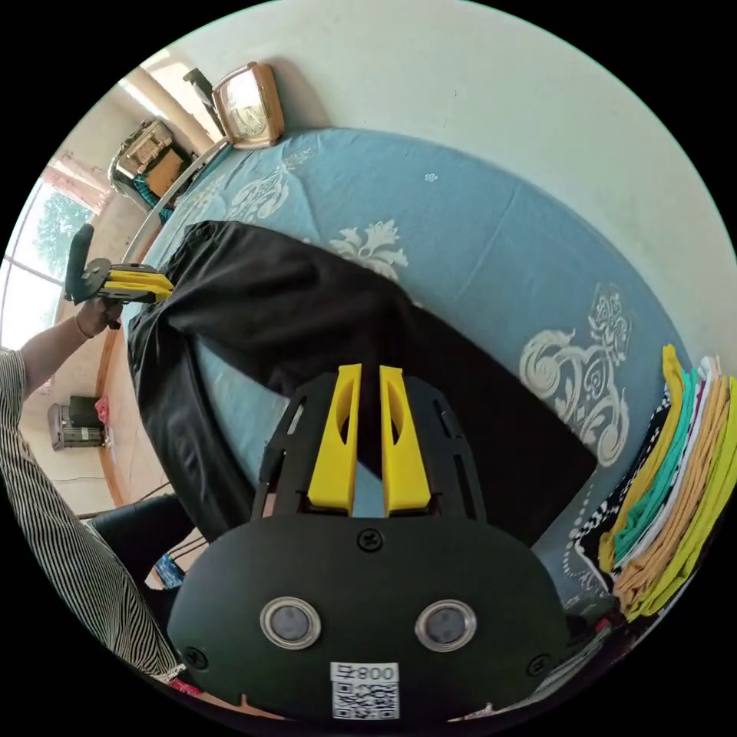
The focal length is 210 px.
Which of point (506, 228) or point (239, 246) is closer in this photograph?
point (506, 228)

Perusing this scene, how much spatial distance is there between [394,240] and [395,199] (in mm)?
94

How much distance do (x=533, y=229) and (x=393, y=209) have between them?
0.227m

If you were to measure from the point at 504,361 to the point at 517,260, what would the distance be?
0.152 m

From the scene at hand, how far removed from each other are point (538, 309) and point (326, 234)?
1.108 ft

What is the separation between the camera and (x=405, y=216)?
27.8 centimetres

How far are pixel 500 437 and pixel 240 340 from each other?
1.245 ft

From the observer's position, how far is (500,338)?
0.237 metres

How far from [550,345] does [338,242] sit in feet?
1.121

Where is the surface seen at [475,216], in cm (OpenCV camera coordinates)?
(16.1, -24.0, 25.4)

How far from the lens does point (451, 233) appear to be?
0.260m

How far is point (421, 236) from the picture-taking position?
0.270m

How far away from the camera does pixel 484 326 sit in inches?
9.55

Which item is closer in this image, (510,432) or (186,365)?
(510,432)

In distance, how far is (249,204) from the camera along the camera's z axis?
0.374m

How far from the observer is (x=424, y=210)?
272 mm

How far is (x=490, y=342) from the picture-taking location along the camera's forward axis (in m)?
0.239

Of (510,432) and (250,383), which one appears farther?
(250,383)

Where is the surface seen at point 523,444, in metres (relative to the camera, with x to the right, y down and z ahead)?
(0.185, 0.084, 0.211)

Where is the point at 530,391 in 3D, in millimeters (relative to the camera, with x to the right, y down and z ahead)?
(196, 22, 219)

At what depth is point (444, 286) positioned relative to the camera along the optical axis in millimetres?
258
